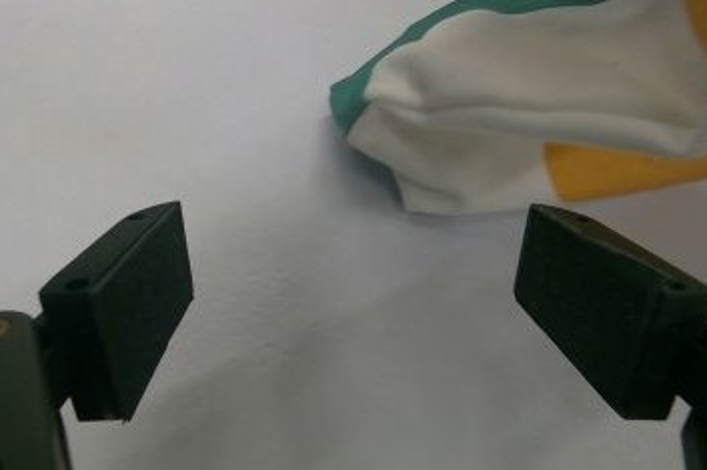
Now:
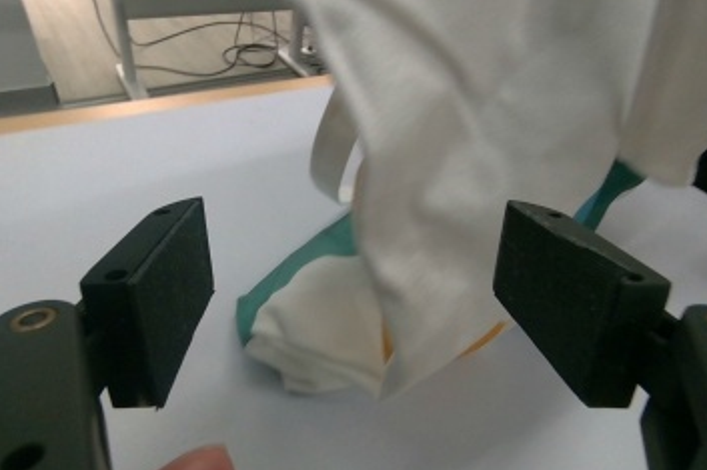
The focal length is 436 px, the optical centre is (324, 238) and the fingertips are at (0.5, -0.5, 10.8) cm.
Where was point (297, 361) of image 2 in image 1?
[432, 146]
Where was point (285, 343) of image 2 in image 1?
[417, 108]
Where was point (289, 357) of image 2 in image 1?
[419, 136]
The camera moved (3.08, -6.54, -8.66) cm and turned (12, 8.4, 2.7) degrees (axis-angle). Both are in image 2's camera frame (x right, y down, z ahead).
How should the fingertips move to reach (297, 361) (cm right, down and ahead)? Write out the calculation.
In image 1: (432, 146)
Lens distortion: small
Without the rotation = (432, 146) rotated by (-12, -8.4, -2.7) degrees = (362, 237)
Parallax in y = 237 - 361 = -124 px
Pixels from centre = 237 - 238 = -1 px
Depth = (focal length * move down - pixels from centre * move ahead) / parallax = (436 * (-6.54) - (-1) * (-8.66)) / (-124) = (-2851.44 - 8.66) / (-124) = -2860.1 / (-124) = 23.1 cm
Right of the camera = (x - centre x) * depth / focal length = (297 - 324) * 23.1 / 436 = -1.4 cm
Down from the camera = (y - centre y) * depth / focal length = (361 - 238) * 23.1 / 436 = 6.5 cm
Offset = (right, down, depth) - fingertips = (-1.4, 6.5, 23.1) - (0.5, -0.5, 10.8) = (-1.9, 7.0, 12.3) cm
Between the fingers? no
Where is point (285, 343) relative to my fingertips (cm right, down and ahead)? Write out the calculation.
In image 1: (417, 108)
Lens distortion: small
Without the rotation = (417, 108) rotated by (-12, -8.4, -2.7) degrees = (346, 202)
Parallax in y = 202 - 343 = -141 px
Pixels from centre = 202 - 238 = -36 px
Depth = (focal length * move down - pixels from centre * move ahead) / parallax = (436 * (-6.54) - (-36) * (-8.66)) / (-141) = (-2851.44 - 311.76) / (-141) = -3163.2 / (-141) = 22.4 cm
Right of the camera = (x - centre x) * depth / focal length = (285 - 324) * 22.4 / 436 = -2.0 cm
Down from the camera = (y - centre y) * depth / focal length = (343 - 238) * 22.4 / 436 = 5.4 cm
Offset = (right, down, depth) - fingertips = (-2.0, 5.4, 22.4) - (0.5, -0.5, 10.8) = (-2.5, 5.9, 11.6) cm
Between the fingers? no
